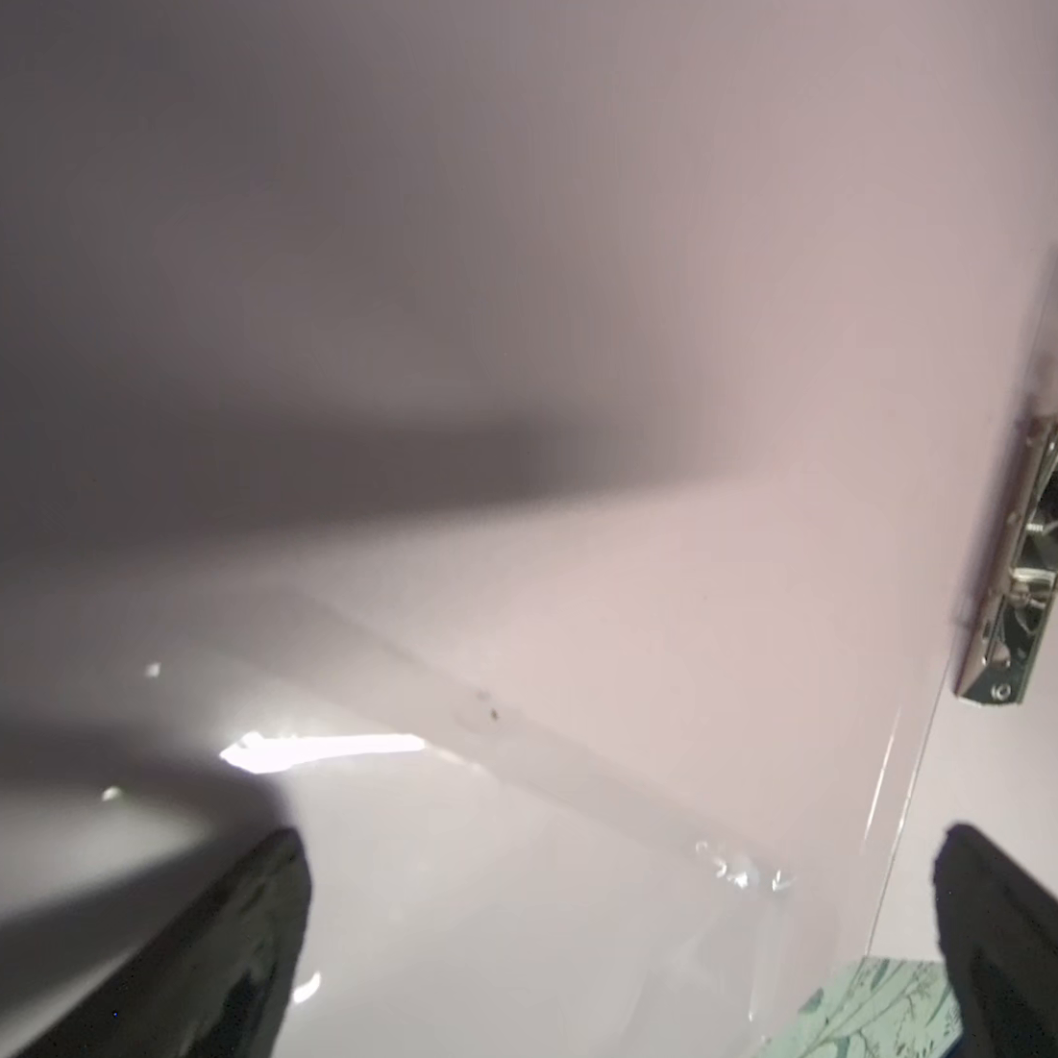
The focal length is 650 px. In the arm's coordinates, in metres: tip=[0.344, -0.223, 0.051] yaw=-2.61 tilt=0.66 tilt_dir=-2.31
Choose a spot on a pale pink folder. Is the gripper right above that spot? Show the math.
Pale pink folder: at (449, 307)
Spot straight below the gripper: (503, 742)
Error right in the picture: about -0.007 m
Error up in the picture: about 0.074 m
Picture right, in the arm's axes = (cos(yaw), sin(yaw)) = (cos(-2.61), sin(-2.61)) = (-0.862, -0.507)
Picture up, in the arm's axes = (-sin(yaw), cos(yaw)) = (0.507, -0.862)
Move = error right * picture right + error up * picture up = -0.007 * (-0.862, -0.507) + 0.074 * (0.507, -0.862) = (0.044, -0.060) m
Goal = tip + move = (0.344, -0.223) + (0.044, -0.060) = (0.388, -0.283) m
Distance to move = sqrt(0.044^2 + (-0.060)^2) = 0.074 m
Lined up (within 0.02 m)? 0.074 >= 0.02, so no
